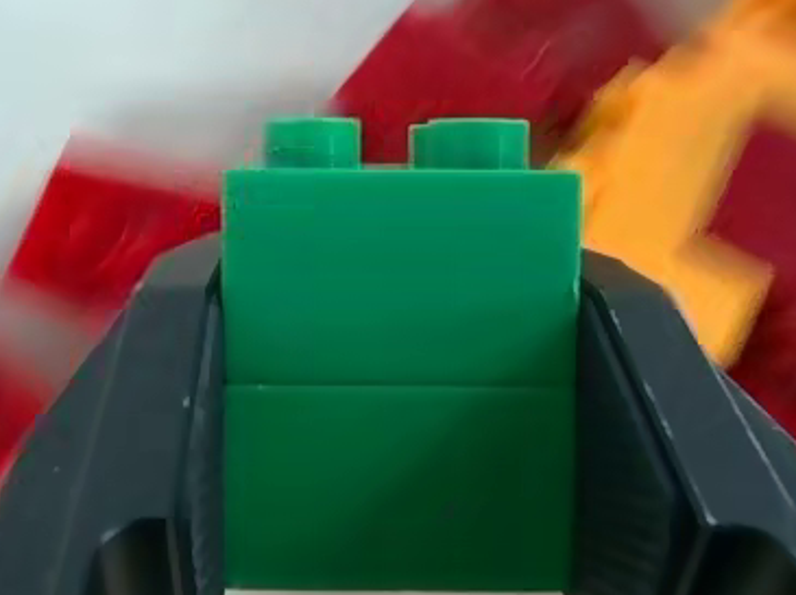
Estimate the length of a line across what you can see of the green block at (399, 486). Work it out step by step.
True size ≈ 1.8 cm
Edges: (399, 389), (399, 589)
Size in pixels = 589 - 389 = 200 px
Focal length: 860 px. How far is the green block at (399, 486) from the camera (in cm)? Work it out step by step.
Depth = focal length · true size / size in pixels = 860 · 1.8 / 200 = 7.7 cm
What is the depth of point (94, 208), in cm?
17.0
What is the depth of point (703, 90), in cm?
15.3
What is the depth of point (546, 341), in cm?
7.6
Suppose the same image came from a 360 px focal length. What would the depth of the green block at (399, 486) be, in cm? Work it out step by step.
Depth = focal length · true size / size in pixels = 360 · 1.8 / 200 = 3.2 cm
